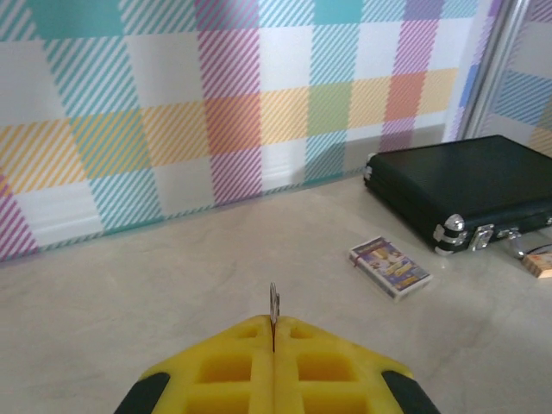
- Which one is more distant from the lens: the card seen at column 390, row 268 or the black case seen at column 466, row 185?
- That would be the black case.
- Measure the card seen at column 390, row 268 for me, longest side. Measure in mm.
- Probably 86 mm.
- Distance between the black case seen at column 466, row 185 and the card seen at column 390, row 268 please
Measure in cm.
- They're about 18.7 cm apart.
